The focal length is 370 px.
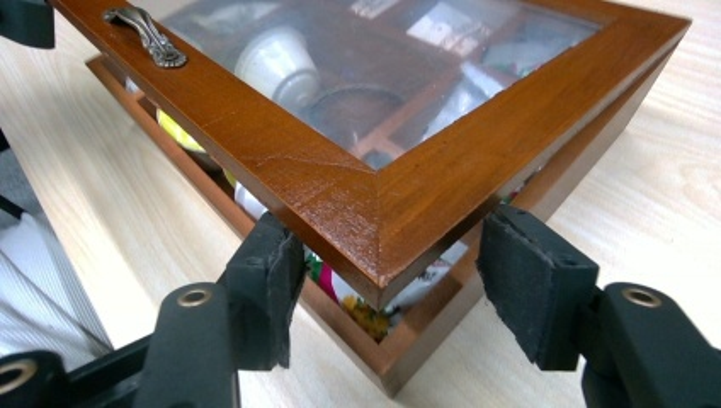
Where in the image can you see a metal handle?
[145, 33]

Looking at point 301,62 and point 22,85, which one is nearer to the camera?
point 301,62

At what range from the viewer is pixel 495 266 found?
0.288ft

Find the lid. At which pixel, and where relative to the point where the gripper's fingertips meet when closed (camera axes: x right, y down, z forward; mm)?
(281, 160), offset (-28, -19, -24)

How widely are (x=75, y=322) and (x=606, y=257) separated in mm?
324

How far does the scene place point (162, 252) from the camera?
0.200m

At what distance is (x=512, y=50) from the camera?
173 millimetres

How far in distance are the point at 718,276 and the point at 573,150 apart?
87 millimetres

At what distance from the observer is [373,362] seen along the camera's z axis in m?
0.107

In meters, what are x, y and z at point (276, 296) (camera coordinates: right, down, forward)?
(-0.016, 0.018, 0.072)

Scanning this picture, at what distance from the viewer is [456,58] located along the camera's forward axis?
6.88 inches

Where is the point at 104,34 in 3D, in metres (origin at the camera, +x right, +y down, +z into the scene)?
(-0.114, -0.076, 0.163)

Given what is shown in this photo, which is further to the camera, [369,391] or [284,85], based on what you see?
[284,85]

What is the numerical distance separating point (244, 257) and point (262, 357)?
0.065 ft

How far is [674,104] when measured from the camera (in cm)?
21.2

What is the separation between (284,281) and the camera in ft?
0.249

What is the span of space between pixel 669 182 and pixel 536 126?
138 mm

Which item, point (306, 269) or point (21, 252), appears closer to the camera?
point (306, 269)

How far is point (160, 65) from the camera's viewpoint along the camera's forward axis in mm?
136

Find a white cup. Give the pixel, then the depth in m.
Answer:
(272, 55), 0.203 m
